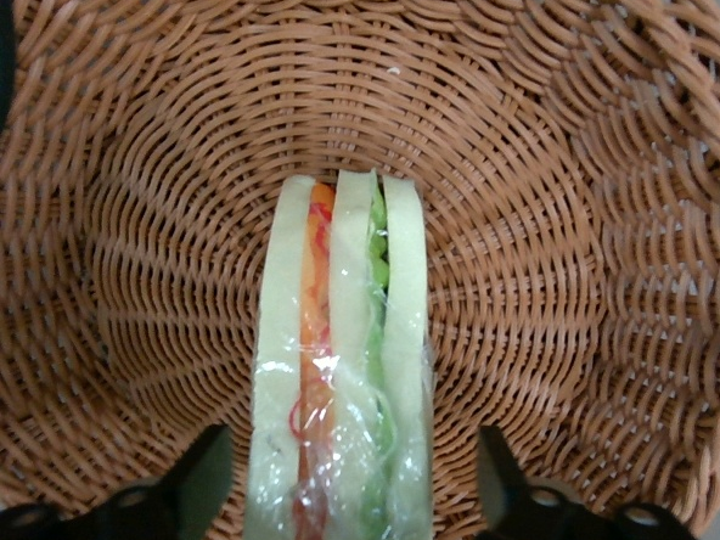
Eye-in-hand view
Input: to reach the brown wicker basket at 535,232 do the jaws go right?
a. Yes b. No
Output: a. Yes
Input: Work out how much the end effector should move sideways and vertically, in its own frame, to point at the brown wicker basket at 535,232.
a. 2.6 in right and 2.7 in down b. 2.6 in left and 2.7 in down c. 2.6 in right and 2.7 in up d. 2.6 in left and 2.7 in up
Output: c. 2.6 in right and 2.7 in up
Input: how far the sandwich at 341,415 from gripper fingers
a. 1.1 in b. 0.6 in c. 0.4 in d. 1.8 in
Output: d. 1.8 in
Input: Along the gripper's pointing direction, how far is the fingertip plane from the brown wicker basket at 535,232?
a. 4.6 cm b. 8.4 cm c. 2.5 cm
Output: c. 2.5 cm
